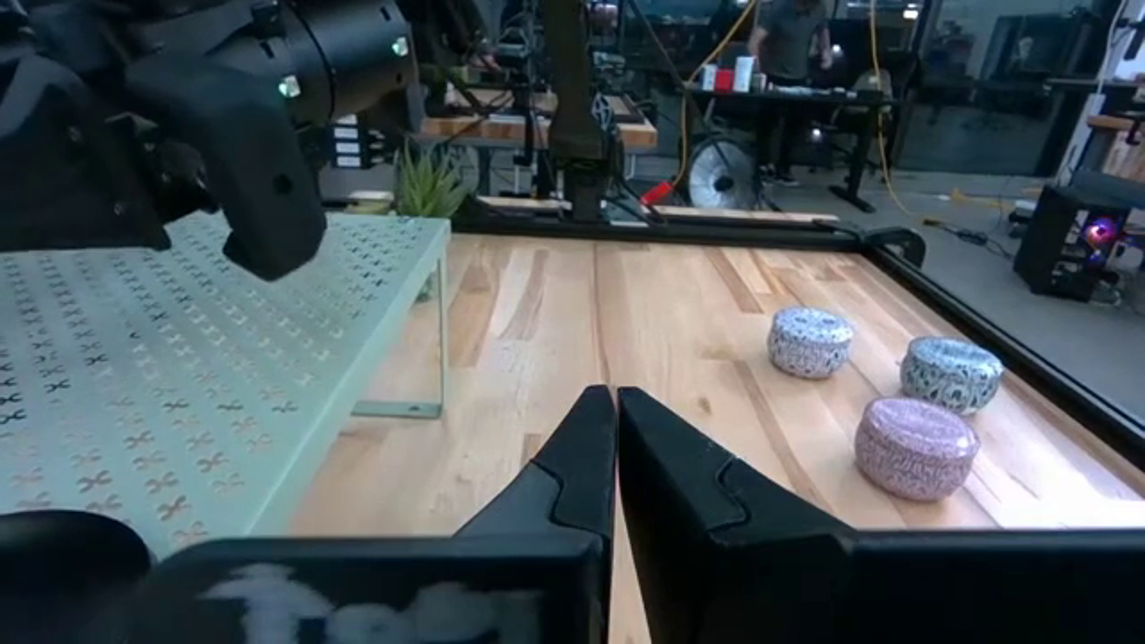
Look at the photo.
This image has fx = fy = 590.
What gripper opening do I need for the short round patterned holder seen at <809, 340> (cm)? roughly 6.1 centimetres
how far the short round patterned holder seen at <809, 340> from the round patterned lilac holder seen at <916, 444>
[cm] 13.1 centimetres or so.
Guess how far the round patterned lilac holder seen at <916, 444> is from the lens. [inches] Around 13.1 inches.
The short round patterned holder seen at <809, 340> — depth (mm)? Its depth is about 450 millimetres.
